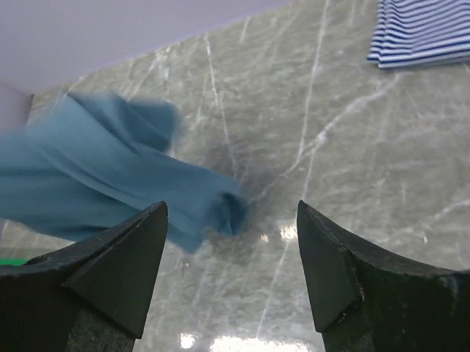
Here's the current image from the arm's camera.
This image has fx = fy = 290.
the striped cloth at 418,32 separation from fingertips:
425mm
